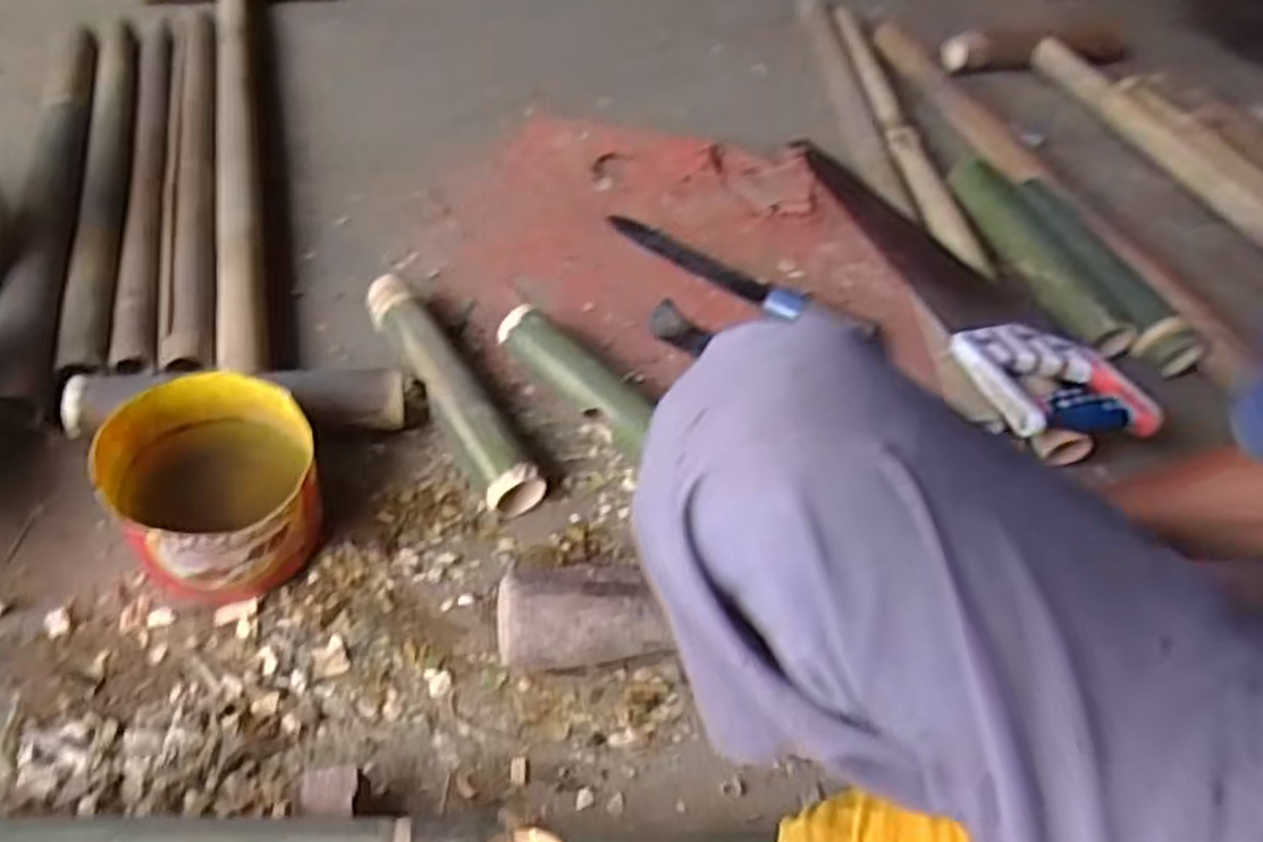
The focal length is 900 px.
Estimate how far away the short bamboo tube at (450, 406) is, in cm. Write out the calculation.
Edges: (381, 275), (528, 512)
Real span ≈ 25.4 cm
Span in pixels = √((528 − 381)² + (512 − 275)²) = 279 px
Distance from the camera = focal length × real span ÷ span in pixels = 900 × 25.4 ÷ 279 = 81.9 cm
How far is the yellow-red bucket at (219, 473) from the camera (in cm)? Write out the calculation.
Edges: (89, 478), (320, 478)
Real span ≈ 18.0 cm
Span in pixels = 320 − 89 = 231 px
Distance from the camera = focal length × real span ÷ span in pixels = 900 × 18.0 ÷ 231 = 70.1 cm
